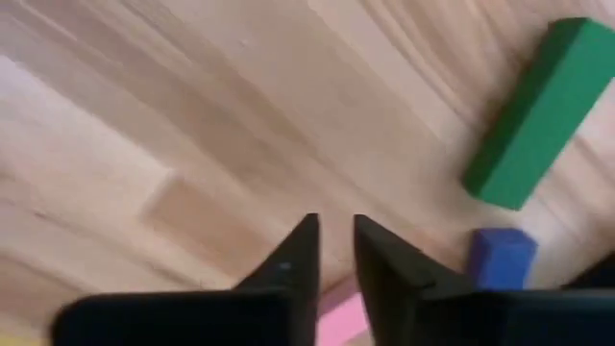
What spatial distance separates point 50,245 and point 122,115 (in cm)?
8.6

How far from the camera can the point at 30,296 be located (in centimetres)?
17.3

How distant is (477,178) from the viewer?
14.4cm

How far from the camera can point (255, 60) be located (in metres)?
0.127

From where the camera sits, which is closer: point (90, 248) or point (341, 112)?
point (341, 112)

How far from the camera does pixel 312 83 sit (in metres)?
0.131

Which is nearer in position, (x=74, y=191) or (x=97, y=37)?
(x=97, y=37)

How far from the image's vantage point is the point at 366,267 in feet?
0.283

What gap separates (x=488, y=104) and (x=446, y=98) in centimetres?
1.9

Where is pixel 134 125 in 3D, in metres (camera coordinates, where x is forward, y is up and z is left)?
(0.137, 0.021, 0.079)

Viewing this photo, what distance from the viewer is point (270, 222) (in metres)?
0.158

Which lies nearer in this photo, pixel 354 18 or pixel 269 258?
pixel 269 258

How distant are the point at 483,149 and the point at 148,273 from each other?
183 mm

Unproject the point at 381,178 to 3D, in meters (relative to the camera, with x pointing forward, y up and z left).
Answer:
(0.149, -0.002, -0.033)

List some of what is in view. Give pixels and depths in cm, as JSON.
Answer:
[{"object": "pink block", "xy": [341, 322], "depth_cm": 17.8}, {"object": "green block", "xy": [538, 111], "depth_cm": 12.5}, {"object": "blue block", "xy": [500, 259], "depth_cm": 15.6}]

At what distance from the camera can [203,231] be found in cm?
15.9

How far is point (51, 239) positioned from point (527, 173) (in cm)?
23.2

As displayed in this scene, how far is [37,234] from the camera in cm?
15.8
